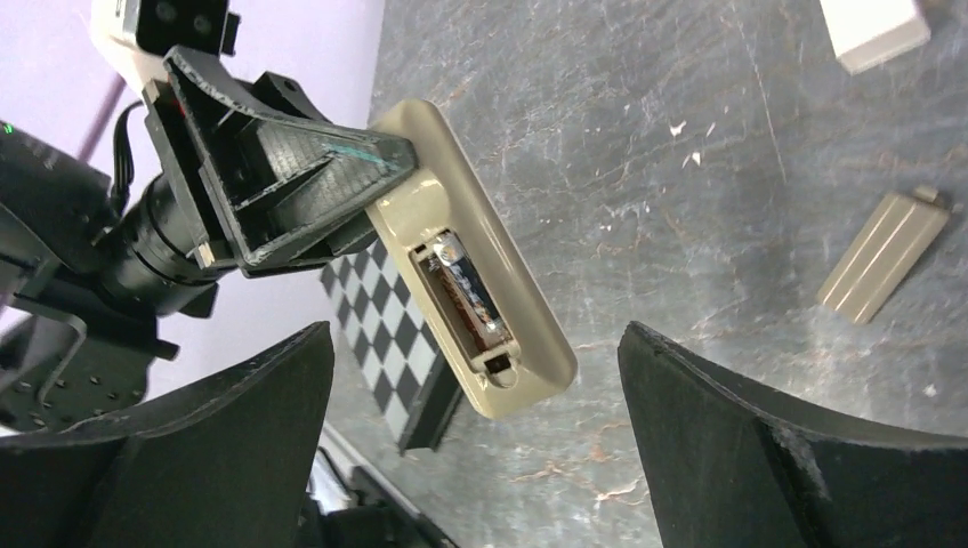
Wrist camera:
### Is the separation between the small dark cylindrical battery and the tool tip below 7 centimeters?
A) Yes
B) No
A

